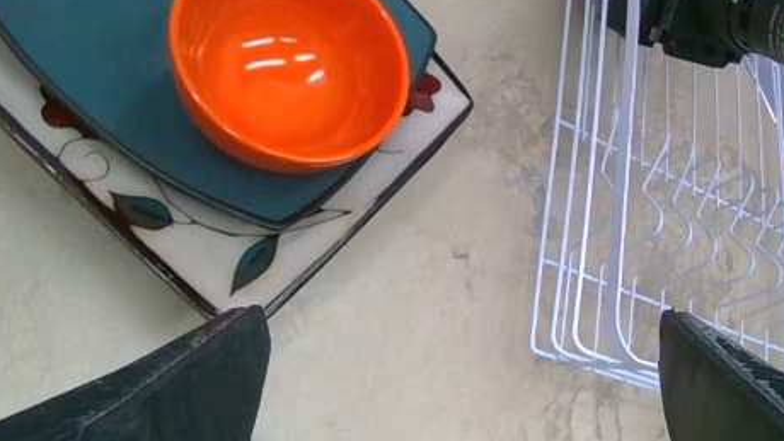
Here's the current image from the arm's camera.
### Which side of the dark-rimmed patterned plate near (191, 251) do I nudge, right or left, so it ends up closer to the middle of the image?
Left

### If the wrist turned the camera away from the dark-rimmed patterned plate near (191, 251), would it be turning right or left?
Right

